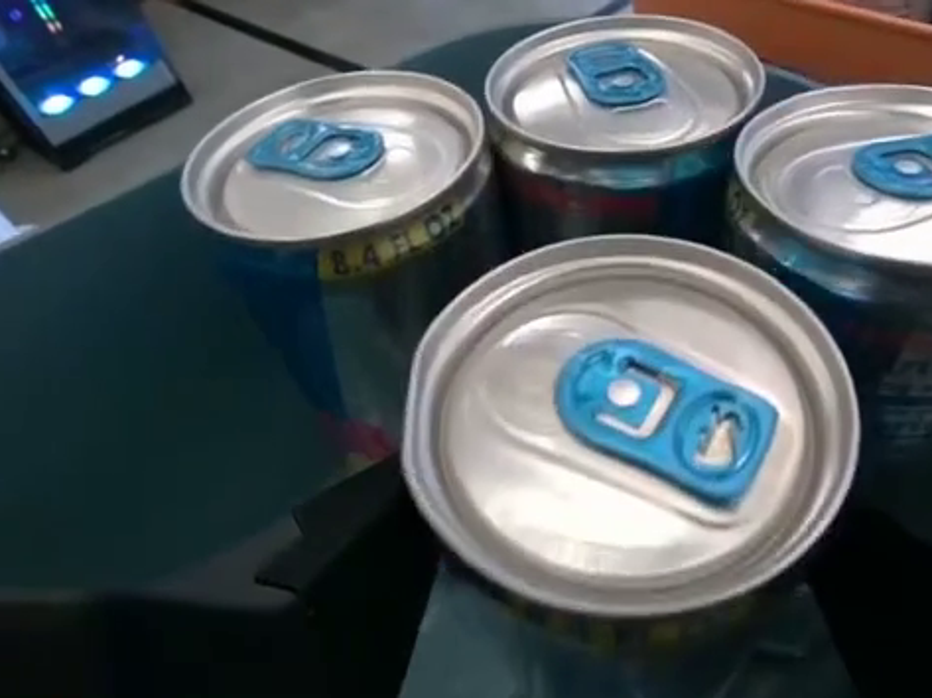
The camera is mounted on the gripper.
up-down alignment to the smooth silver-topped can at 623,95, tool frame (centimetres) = 6.1 up
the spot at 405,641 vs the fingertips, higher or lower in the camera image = lower
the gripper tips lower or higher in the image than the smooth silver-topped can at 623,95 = lower
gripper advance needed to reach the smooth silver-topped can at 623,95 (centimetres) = 3.2
